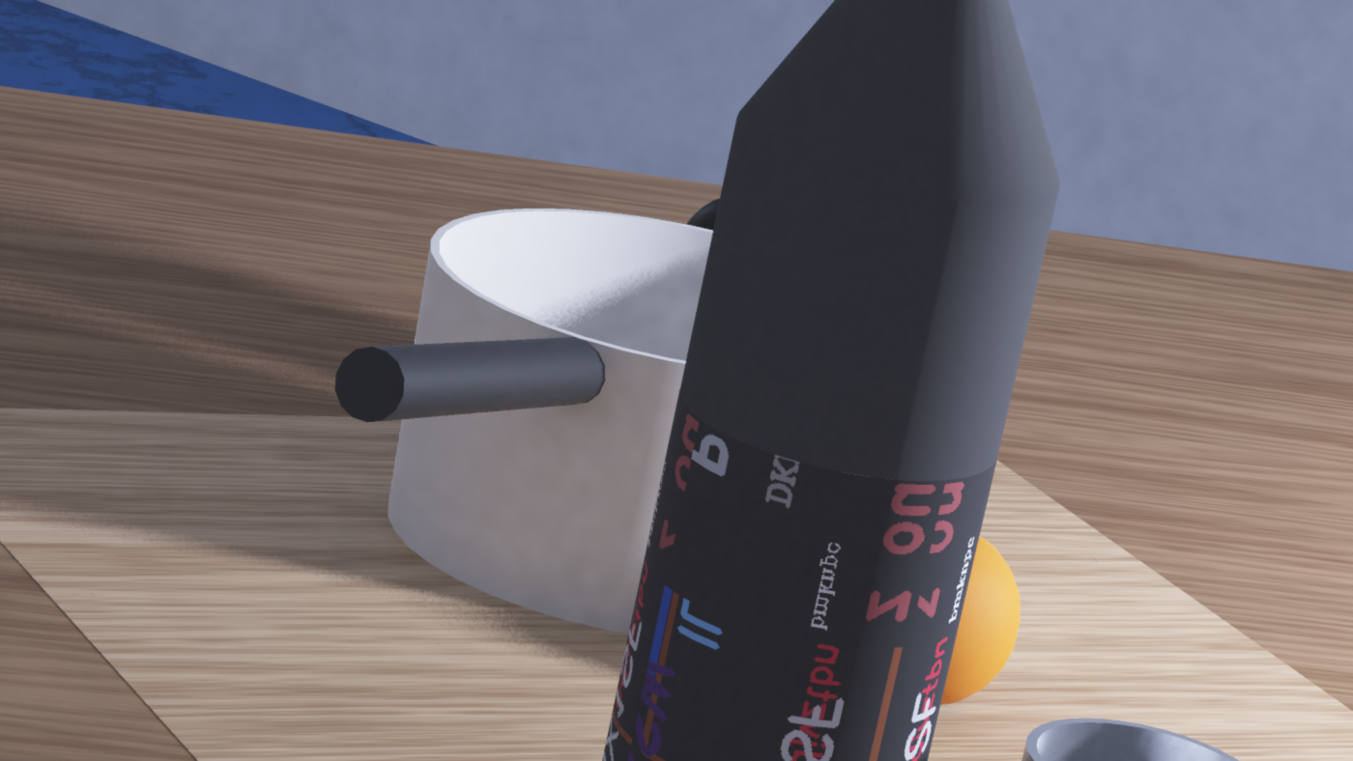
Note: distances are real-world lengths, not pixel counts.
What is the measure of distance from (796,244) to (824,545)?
8.1cm

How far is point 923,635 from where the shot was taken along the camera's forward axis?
125.8 cm

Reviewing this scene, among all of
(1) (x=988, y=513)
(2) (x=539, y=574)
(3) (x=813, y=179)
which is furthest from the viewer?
(1) (x=988, y=513)

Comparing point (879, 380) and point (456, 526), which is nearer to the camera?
point (879, 380)

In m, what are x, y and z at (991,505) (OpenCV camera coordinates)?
(0.117, 0.046, 1.742)

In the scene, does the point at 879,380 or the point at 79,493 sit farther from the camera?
the point at 79,493

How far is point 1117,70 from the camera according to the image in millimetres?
4622

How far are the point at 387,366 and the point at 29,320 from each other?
1.331 ft

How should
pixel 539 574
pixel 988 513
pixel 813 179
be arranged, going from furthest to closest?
pixel 988 513 > pixel 539 574 > pixel 813 179

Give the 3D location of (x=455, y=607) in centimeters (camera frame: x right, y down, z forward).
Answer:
(-7.2, 7.4, 152.6)

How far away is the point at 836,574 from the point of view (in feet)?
4.064

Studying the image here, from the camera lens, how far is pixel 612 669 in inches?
59.08

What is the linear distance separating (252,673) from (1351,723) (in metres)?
0.391

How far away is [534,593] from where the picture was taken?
153.6 cm

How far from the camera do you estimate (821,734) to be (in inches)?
49.33

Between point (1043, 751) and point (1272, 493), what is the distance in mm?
556

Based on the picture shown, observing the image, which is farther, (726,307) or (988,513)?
(988,513)

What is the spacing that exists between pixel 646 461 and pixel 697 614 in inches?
10.42

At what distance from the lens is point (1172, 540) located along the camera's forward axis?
174.7cm

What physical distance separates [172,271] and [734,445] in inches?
24.41

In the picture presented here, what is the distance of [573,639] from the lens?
152.0cm

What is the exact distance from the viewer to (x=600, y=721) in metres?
1.455

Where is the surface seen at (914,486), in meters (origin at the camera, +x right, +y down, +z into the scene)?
(0.063, 0.028, 1.236)
